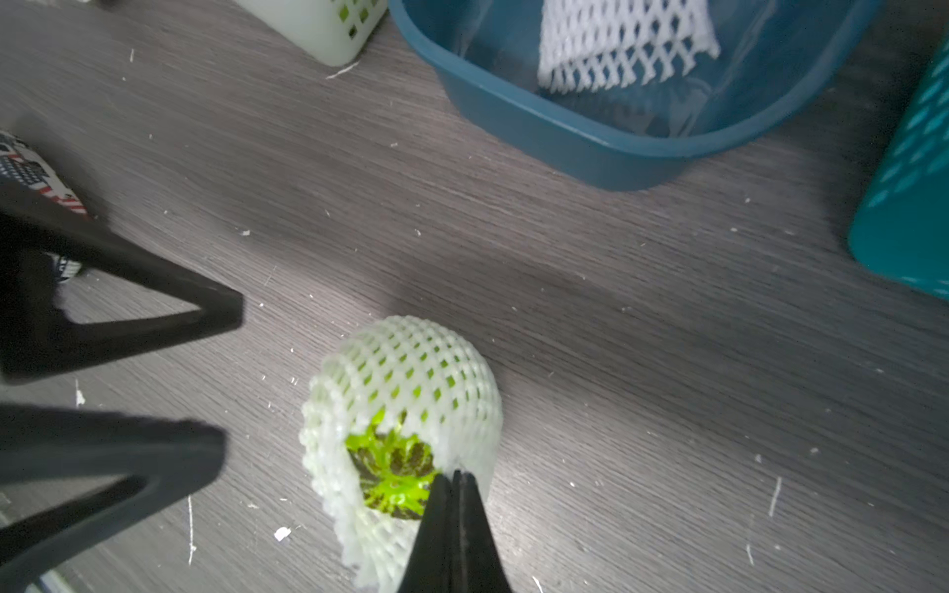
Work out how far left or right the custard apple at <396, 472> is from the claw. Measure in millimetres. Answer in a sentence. The sideways correction needed to align the end effector with the custard apple at <396, 472> is 21 mm left.
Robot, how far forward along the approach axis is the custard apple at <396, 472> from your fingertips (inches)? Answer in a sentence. Looking down the gripper's axis, the fingertips are behind the custard apple at <396, 472> by 0.4 in.
